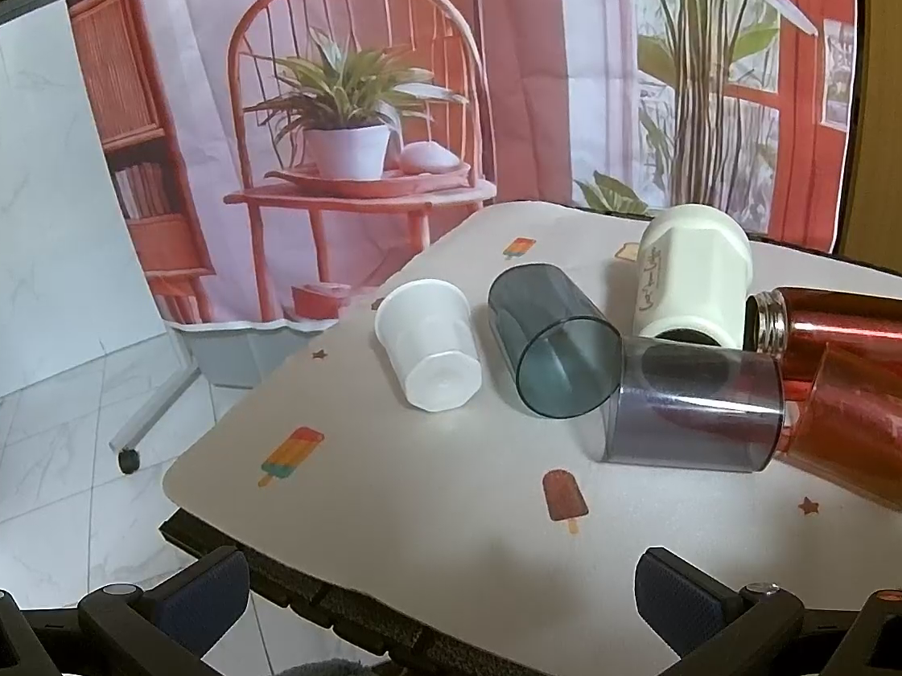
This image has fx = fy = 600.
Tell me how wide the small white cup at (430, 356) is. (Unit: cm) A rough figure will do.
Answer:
About 6 centimeters.
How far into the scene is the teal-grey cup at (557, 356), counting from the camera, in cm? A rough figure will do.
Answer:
About 33 centimeters.
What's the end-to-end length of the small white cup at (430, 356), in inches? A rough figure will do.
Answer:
About 3 inches.
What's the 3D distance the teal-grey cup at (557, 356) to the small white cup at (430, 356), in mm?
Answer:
About 72 millimeters.
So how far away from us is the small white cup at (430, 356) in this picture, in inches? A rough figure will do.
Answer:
About 13 inches.
